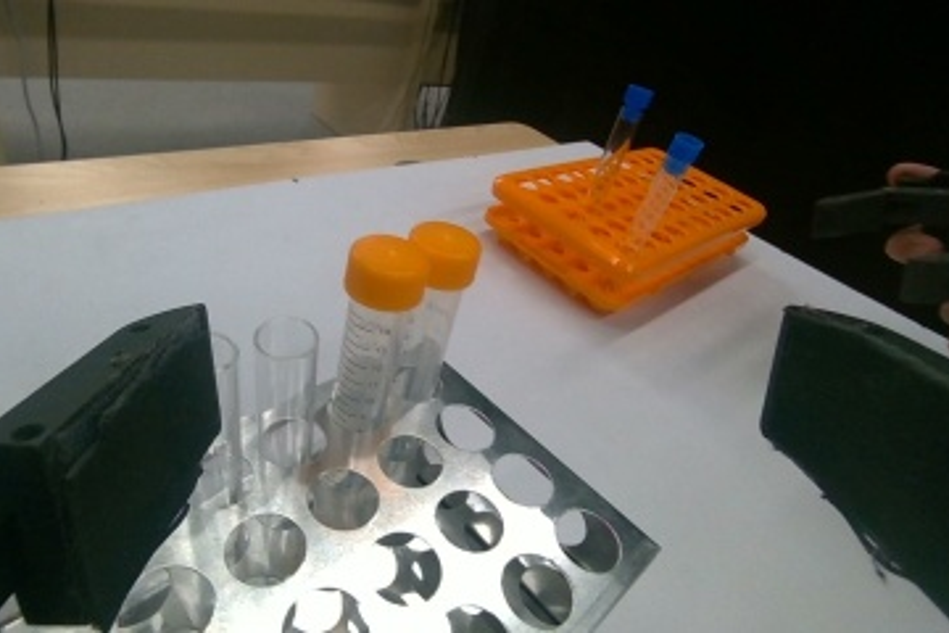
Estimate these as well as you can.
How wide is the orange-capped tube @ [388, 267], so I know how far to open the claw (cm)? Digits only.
1.8
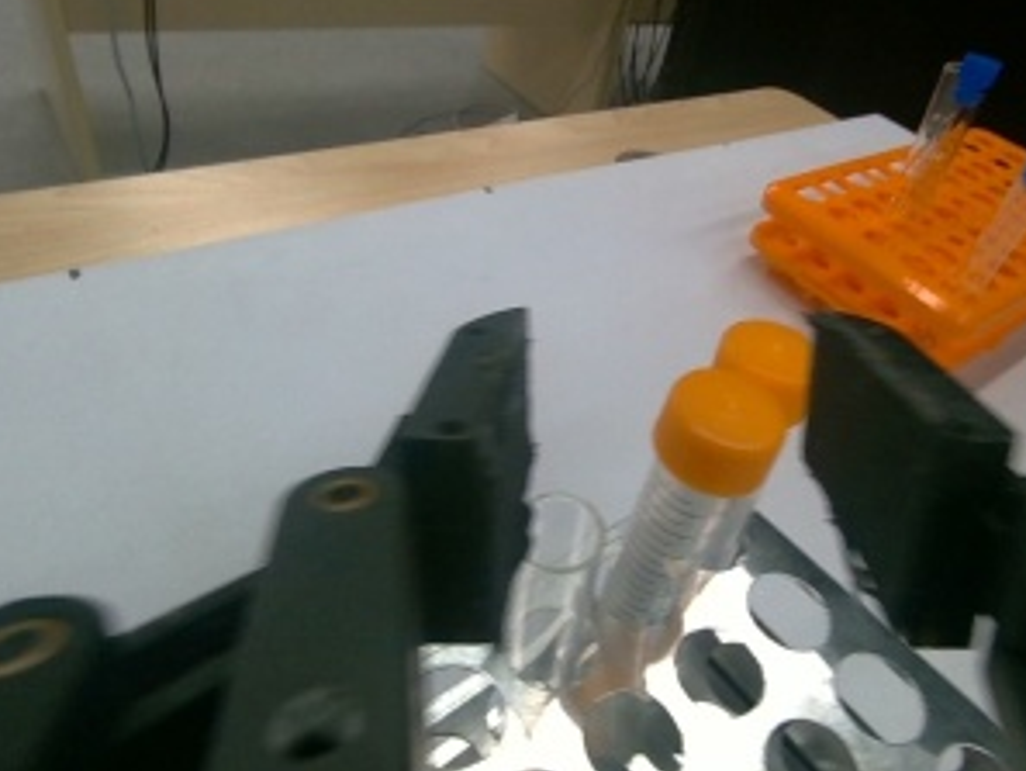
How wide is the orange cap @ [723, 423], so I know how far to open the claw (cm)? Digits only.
2.0
